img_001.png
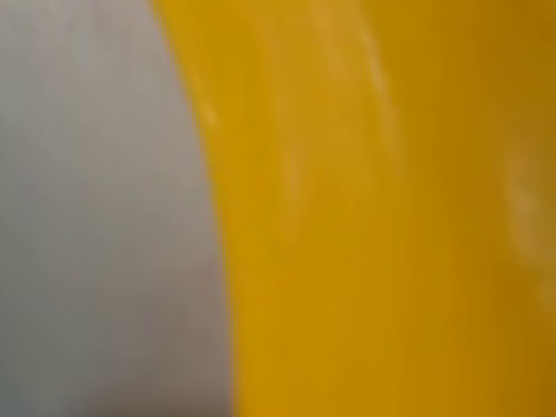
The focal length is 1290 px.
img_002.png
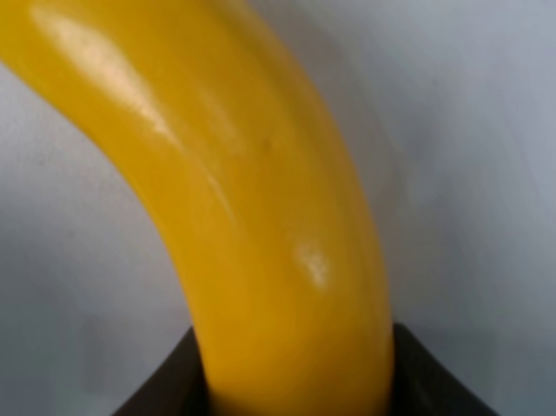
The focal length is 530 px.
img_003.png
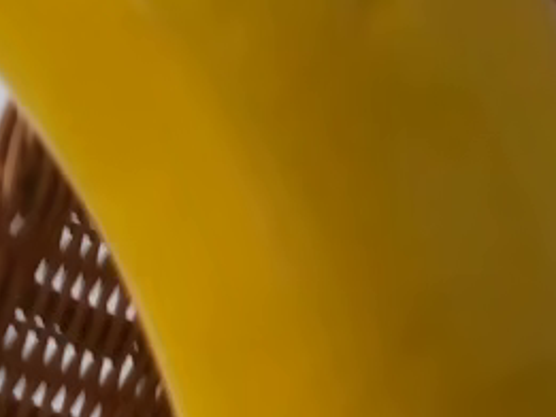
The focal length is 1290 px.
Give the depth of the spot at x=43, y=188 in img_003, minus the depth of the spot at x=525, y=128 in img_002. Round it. 0.13 m
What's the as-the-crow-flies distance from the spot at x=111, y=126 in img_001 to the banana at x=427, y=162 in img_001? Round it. About 0.05 m
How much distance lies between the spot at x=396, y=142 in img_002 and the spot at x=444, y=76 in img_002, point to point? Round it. About 0.02 m
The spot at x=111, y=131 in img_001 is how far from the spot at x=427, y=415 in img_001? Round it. About 0.05 m
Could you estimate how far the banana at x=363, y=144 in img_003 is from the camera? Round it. About 0.07 m
